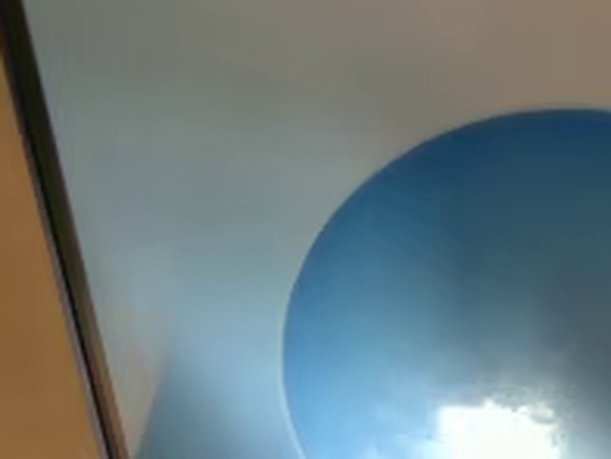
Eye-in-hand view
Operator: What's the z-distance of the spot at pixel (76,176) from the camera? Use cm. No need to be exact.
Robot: 8 cm
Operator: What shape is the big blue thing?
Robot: It looks round, with a curved edge, though part of it is out of view.
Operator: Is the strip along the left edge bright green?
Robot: No, the area along the left edge is orange-brown with a dark border.
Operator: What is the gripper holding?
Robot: No gripper or held object is visible.
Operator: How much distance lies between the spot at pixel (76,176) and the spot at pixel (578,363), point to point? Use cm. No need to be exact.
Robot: 4 cm
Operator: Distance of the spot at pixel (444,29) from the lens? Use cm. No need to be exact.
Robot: 7 cm
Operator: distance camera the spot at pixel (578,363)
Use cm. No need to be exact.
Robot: 7 cm
